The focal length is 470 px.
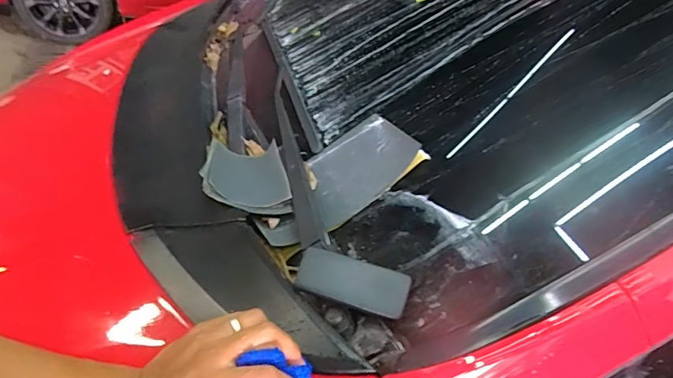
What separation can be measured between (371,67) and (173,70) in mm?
408

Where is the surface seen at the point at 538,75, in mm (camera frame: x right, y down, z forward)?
(265, -148, 610)

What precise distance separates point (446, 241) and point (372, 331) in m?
0.125

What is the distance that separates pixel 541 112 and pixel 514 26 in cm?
21.6

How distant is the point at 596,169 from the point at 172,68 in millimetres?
779

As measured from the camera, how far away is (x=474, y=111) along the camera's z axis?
2.032ft

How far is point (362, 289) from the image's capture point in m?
0.454

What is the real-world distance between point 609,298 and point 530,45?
41.5 centimetres

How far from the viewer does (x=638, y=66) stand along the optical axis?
0.569m

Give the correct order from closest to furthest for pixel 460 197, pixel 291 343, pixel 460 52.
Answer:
pixel 291 343 → pixel 460 197 → pixel 460 52

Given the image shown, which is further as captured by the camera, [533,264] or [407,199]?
[407,199]

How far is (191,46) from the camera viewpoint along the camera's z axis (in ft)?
3.429

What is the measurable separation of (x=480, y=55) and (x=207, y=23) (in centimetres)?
77.8

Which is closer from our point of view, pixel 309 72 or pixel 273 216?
pixel 273 216

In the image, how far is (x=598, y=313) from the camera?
1.244ft

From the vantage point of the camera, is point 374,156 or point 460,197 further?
point 374,156

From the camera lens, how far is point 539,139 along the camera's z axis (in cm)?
53.3

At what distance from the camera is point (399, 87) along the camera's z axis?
2.350 feet

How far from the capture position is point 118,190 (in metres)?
0.620

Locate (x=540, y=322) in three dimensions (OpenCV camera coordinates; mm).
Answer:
(167, 109, 381)

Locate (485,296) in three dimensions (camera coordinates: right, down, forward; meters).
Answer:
(0.144, 0.104, 0.449)

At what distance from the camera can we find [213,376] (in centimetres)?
33.9

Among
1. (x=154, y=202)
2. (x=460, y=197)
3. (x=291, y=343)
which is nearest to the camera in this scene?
(x=291, y=343)
